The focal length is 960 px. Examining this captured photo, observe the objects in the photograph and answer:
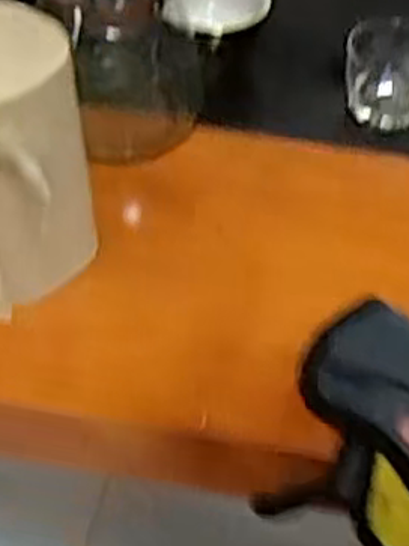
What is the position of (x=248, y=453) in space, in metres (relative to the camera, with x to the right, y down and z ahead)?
(0.025, 0.103, 0.543)

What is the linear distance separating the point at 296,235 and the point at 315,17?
371mm

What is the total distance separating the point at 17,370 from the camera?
58.2 cm

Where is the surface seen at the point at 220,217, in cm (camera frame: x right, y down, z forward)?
(1.1, -3.6, 65.0)

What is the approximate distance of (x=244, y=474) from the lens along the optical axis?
551 millimetres

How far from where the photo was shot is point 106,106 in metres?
0.709

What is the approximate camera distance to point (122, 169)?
0.652 meters

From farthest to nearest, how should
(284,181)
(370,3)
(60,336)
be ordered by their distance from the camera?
(370,3) > (284,181) > (60,336)

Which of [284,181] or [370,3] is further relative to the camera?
[370,3]

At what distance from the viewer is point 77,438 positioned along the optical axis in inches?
22.49

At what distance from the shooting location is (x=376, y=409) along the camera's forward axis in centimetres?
53.5

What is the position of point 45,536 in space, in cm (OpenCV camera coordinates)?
(-21.1, 35.0, 126.6)

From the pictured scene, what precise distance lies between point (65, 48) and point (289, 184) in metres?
0.201

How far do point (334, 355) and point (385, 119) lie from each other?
0.227 metres

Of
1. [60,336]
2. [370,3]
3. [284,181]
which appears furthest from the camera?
[370,3]

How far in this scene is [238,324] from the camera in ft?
1.954

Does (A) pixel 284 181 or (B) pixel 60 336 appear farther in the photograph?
(A) pixel 284 181

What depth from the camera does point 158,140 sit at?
0.716 metres

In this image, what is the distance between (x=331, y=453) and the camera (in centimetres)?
53.8

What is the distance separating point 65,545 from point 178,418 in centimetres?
75.5

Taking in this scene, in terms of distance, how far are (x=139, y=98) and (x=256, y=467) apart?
29.2 cm

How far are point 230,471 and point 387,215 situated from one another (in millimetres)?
220
